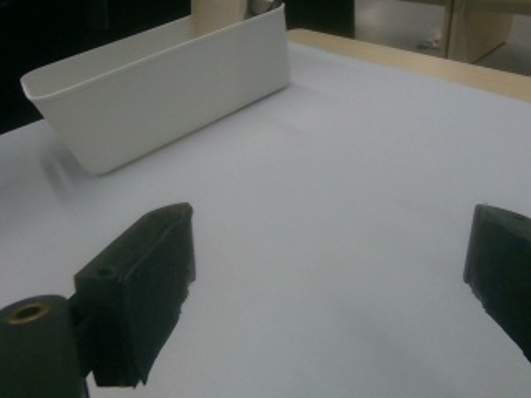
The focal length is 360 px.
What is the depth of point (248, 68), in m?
0.409
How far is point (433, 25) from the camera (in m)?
2.337
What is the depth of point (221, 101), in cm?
41.0
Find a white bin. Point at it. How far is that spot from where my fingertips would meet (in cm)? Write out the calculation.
Where the fingertips would meet: pixel (325, 220), depth ~ 11.2 cm
White bin: pixel (126, 95), depth ~ 34.4 cm
Ahead = object depth - fingertip depth = 34.4 - 11.2 = 23.2 cm
Right of the fingertips ~ -17.1 cm
Down from the fingertips ~ -10.6 cm
Straight-line distance = sqrt(ahead**2 + right**2 + down**2) = sqrt(23.2**2 + (-17.1)**2 + (-10.6)**2) = 30.7 cm
